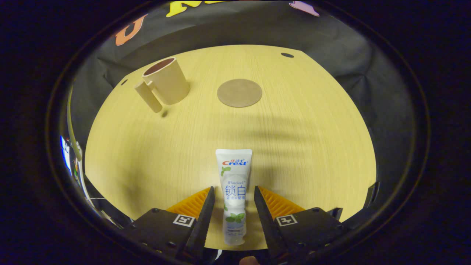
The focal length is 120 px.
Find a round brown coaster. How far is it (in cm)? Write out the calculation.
Position in the image: (239, 92)
Edges: (216, 93), (262, 93)
Size in the image = 262 - 216 = 46 px
Real size ≈ 8.6 cm
Depth = focal length × real size / size in the image = 120 × 8.6 / 46 = 22.4 cm
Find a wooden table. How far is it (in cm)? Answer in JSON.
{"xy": [312, 140], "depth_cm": 16.3}
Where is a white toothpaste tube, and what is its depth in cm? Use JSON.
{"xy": [235, 180], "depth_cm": 12.8}
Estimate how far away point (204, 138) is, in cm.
17.0
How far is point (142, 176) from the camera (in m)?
0.143
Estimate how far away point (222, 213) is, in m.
0.124
